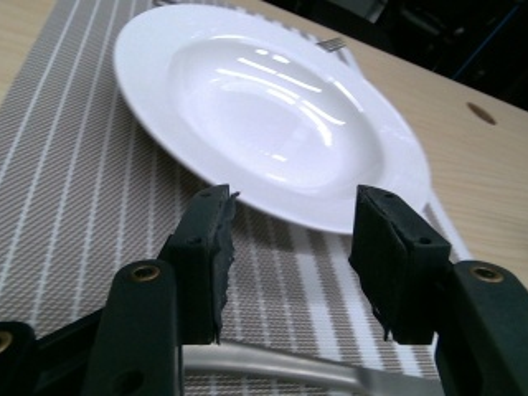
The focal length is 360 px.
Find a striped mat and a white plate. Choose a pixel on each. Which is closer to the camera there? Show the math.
Striped mat: pixel (38, 180), depth ≈ 16.0 cm
White plate: pixel (269, 106), depth ≈ 27.3 cm
Depths: 16.0 < 27.3
Closer to the camera: striped mat
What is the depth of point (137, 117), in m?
0.160
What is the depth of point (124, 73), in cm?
17.7
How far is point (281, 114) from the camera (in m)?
0.272
